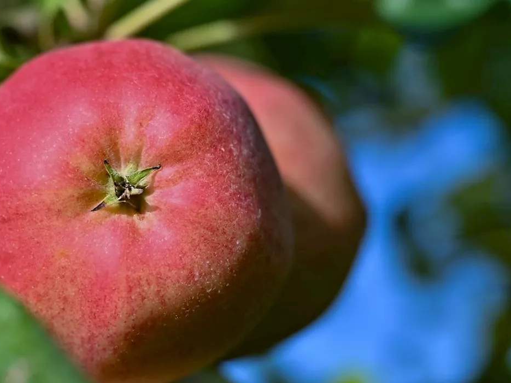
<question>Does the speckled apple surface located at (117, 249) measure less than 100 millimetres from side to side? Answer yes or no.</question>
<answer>Yes.</answer>
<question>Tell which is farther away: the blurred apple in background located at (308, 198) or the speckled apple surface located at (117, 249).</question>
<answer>blurred apple in background</answer>
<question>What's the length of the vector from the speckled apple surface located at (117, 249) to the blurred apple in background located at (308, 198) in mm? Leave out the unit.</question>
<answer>81</answer>
